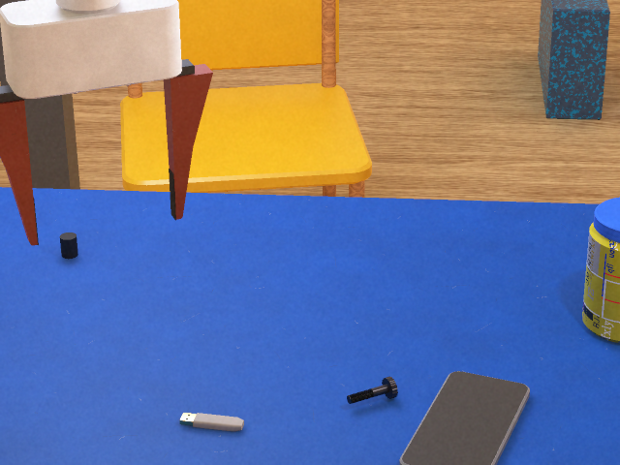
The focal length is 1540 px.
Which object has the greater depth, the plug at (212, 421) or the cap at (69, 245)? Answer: cap
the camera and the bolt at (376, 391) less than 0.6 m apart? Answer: No
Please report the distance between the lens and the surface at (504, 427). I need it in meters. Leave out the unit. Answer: 1.29
